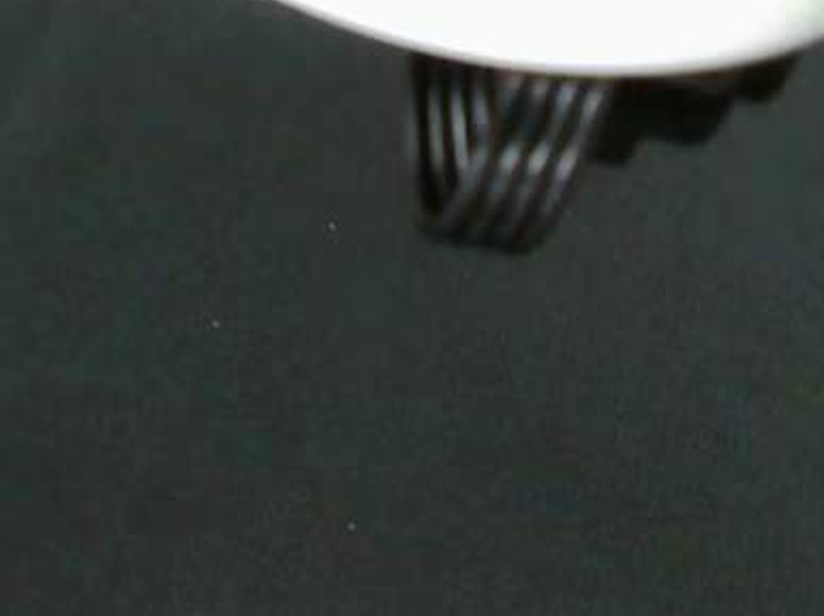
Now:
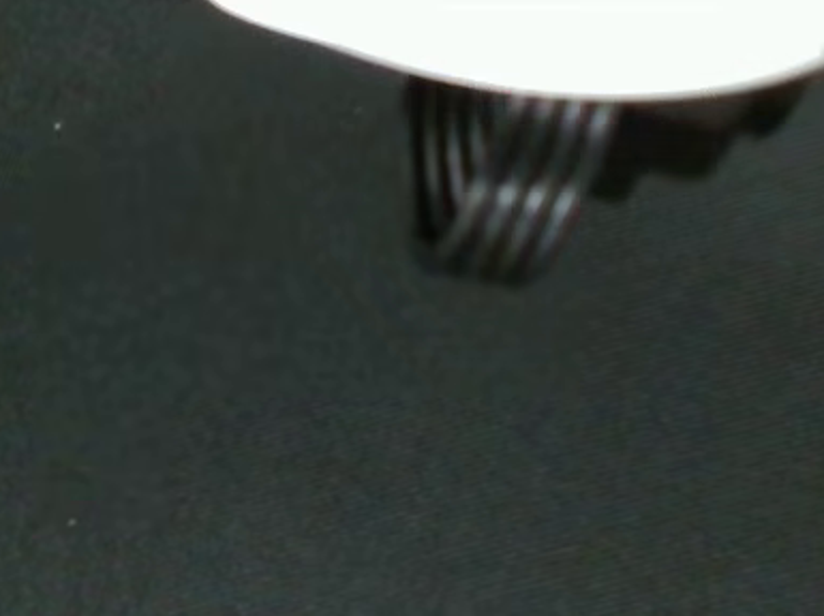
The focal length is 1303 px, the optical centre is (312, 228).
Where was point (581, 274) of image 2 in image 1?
[766, 343]
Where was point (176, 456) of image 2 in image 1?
[439, 488]
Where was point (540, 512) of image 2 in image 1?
[746, 532]
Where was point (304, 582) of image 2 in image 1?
[550, 590]
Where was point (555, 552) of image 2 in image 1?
[761, 565]
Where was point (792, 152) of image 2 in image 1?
out of view
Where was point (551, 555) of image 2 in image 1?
[757, 567]
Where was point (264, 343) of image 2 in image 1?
[507, 398]
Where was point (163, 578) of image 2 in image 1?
[432, 586]
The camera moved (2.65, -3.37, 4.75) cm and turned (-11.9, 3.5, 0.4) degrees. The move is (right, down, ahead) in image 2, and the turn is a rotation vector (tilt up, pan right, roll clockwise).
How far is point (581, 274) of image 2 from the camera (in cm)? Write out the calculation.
Same point in image 1: (766, 343)
Lens distortion: small
Without the rotation = (766, 343) rotated by (11.9, -3.5, -0.4) degrees = (680, 69)
Disparity in y = 69 - 274 = -205 px
Pixels from centre = 69 - 228 = -159 px
Depth = (focal length * move down - pixels from centre * move ahead) / disparity = (1303 * (-3.37) - (-159) * 4.75) / (-205) = (-4391.11 - (-755.25)) / (-205) = -3635.86 / (-205) = 17.7 cm
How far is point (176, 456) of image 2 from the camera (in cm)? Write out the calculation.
Same point in image 1: (439, 488)
Lens distortion: small
Without the rotation = (439, 488) rotated by (11.9, -3.5, -0.4) degrees = (358, 213)
Disparity in y = 213 - 456 = -243 px
Pixels from centre = 213 - 228 = -15 px
Depth = (focal length * move down - pixels from centre * move ahead) / disparity = (1303 * (-3.37) - (-15) * 4.75) / (-243) = (-4391.11 - (-71.25)) / (-243) = -4319.86 / (-243) = 17.8 cm
